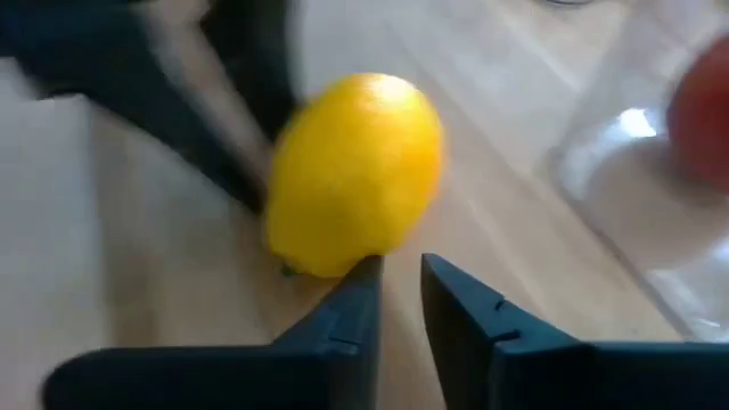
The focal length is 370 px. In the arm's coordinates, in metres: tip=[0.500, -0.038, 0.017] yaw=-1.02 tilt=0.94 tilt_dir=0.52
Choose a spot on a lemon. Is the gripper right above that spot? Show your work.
Lemon: at (358, 155)
Going straight down, the gripper lands at: (397, 296)
Gap right in the image ≈ -0.015 m
Gap up in the image ≈ 0.023 m
Image right, in the arm's axes = (cos(yaw), sin(yaw)) = (cos(-1.02), sin(-1.02)) = (0.523, -0.852)
Image up, in the arm's axes = (-sin(yaw), cos(yaw)) = (0.852, 0.523)
Move = gap right × image right + gap up × image up = -0.015 × (0.523, -0.852) + 0.023 × (0.852, 0.523) = (0.012, 0.025) m
Goal = tip + move = (0.500, -0.038) + (0.012, 0.025) = (0.512, -0.013) m
Length of the move = √(0.012² + 0.025²) = 0.028 m
Lined up (within 0.02 m)? 0.028 ≥ 0.02, so no
